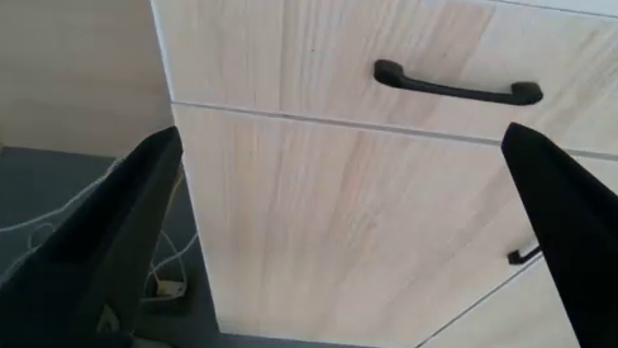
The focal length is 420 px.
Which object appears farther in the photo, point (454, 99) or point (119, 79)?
point (119, 79)

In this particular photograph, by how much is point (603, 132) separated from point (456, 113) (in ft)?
0.46

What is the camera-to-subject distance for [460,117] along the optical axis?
1.087ft

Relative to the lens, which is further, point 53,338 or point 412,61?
point 412,61

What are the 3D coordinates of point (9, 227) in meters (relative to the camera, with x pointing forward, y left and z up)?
(1.127, 0.812, -0.144)

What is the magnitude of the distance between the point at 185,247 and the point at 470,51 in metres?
1.03

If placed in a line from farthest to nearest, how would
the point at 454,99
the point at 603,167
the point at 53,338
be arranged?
the point at 603,167, the point at 454,99, the point at 53,338

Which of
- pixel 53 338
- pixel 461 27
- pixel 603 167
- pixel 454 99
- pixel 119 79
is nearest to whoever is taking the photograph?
pixel 53 338

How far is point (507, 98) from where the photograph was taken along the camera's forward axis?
29.6 cm

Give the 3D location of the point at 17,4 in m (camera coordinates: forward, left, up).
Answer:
(0.869, 0.626, 0.364)

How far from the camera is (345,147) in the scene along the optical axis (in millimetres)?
374

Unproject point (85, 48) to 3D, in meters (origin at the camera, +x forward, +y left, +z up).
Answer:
(0.964, 0.529, 0.297)

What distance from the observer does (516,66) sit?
283mm

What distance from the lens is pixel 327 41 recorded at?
26.9cm

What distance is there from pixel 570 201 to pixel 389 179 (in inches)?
13.08

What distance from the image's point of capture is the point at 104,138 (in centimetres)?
125.6

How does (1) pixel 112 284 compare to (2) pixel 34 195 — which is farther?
(2) pixel 34 195

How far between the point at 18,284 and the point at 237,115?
27.7 centimetres

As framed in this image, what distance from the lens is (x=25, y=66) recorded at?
39.95 inches

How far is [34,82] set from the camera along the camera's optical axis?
1.06 m

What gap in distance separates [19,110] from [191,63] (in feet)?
3.73

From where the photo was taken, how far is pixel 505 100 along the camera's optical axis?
297 mm

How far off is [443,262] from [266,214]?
311 mm
